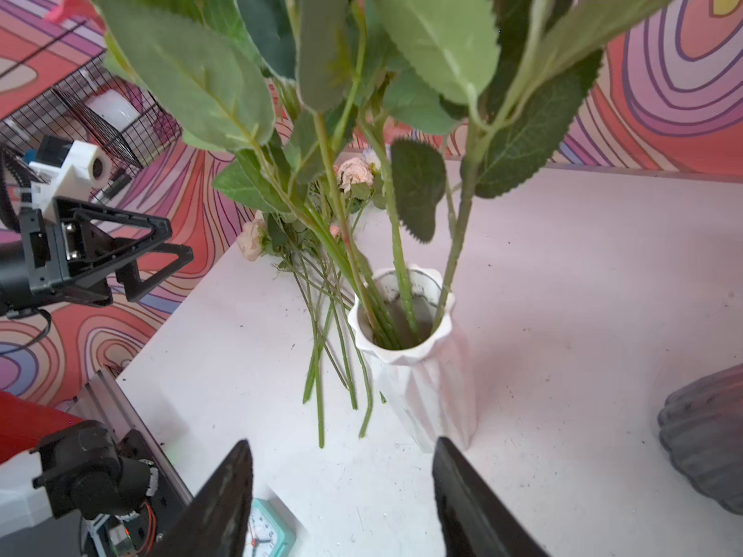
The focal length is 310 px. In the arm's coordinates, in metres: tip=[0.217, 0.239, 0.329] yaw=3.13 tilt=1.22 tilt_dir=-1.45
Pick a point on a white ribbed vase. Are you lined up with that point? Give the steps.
White ribbed vase: pixel (425, 381)
Where the gripper would land if lowered straight down: (442, 538)
Gap right in the picture ≈ 0.025 m (measured in the arm's xy plane; from this camera angle, the point appears left of the landing spot)
Gap up in the picture ≈ 0.065 m
Picture right, in the arm's axes = (cos(yaw), sin(yaw)) = (cos(3.13), sin(3.13)) = (-1.000, 0.012)
Picture up, in the arm's axes = (-sin(yaw), cos(yaw)) = (-0.012, -1.000)
Move = gap right × picture right + gap up × picture up = 0.025 × (-1.000, 0.012) + 0.065 × (-0.012, -1.000) = (-0.026, -0.065) m
Goal = tip + move = (0.217, 0.239) + (-0.026, -0.065) = (0.191, 0.174) m
Length of the move = √((-0.026)² + (-0.065)²) = 0.070 m
Lined up (within 0.02 m)? 0.070 ≥ 0.02, so no
